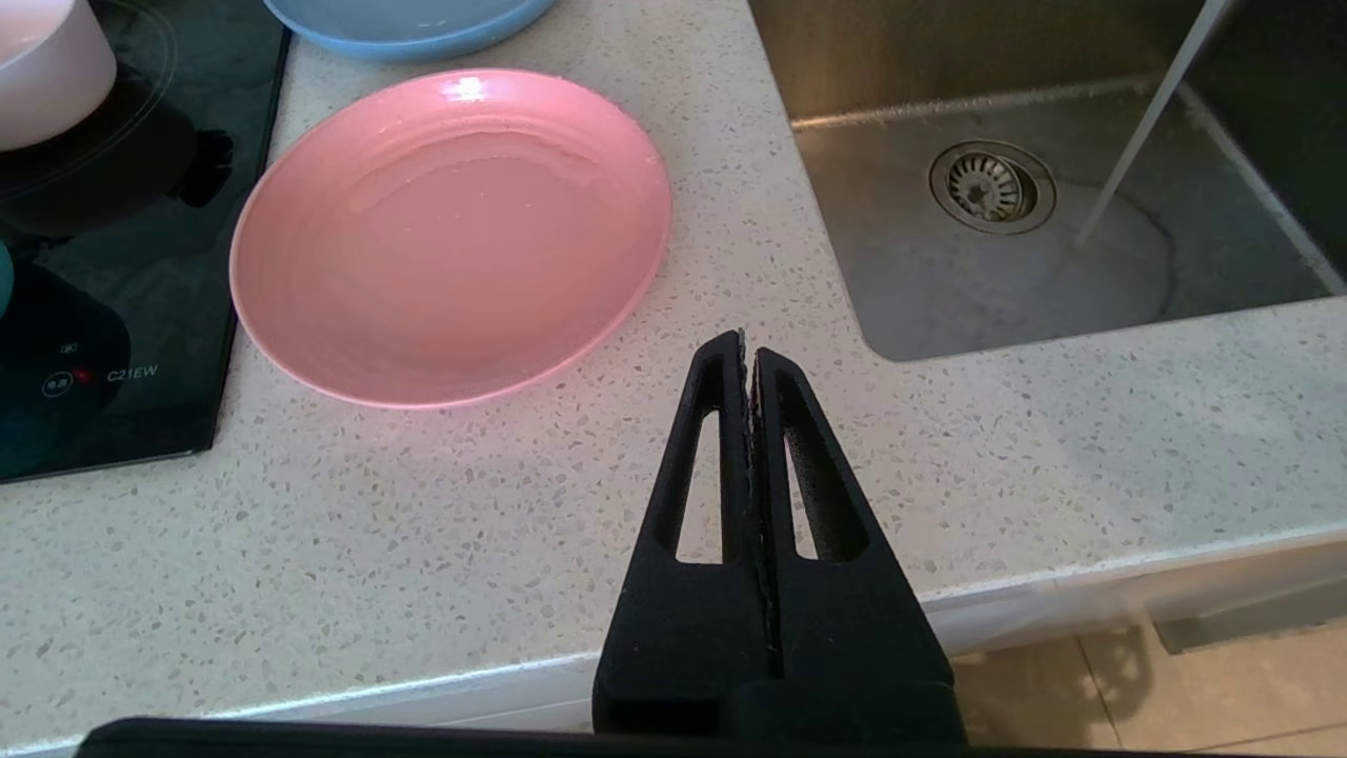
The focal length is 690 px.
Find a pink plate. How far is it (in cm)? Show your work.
Location: (447, 233)
Edges: (253, 337), (650, 139)
Size in the image = √((650 − 253)² + (337 − 139)²) = 444 px
True size ≈ 20.4 cm
Depth = focal length × true size / size in the image = 690 × 20.4 / 444 = 31.7 cm
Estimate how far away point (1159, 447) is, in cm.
28.2
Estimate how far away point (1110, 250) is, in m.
0.593
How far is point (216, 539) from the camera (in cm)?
27.9
